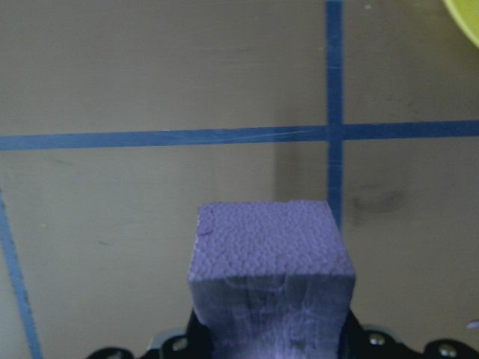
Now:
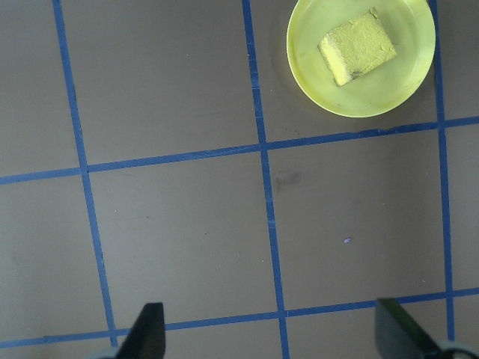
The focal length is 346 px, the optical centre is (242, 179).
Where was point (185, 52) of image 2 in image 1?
out of view
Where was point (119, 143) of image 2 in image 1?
[46, 100]
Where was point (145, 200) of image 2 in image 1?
[96, 213]
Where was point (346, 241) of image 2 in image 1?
[471, 325]
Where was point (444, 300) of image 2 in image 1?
out of view
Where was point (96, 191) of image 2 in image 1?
[6, 186]
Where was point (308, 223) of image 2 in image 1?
[402, 287]
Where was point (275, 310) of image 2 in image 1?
out of view
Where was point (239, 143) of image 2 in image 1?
[285, 121]
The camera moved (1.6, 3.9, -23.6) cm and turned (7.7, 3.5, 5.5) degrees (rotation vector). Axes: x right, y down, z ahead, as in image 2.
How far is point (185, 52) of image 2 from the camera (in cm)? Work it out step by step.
In image 1: out of view, so can't triangulate
Depth ≈ 44.8 cm
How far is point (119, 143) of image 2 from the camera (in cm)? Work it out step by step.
In image 1: (46, 100)
Lens distortion: small
With the camera's turn undone = (46, 100) rotated by (-7.7, -3.5, -5.5) degrees = (16, 166)
Shift in x = 16 - 119 = -103 px
Pixels from centre = 16 - 242 = -226 px
Depth = (focal length * move right - pixels from centre * move ahead) / shift = (346 * 1.6 - (-226) * (-23.6)) / (-103) = (553.6 - 5333.6) / (-103) = -4780 / (-103) = 46.4 cm
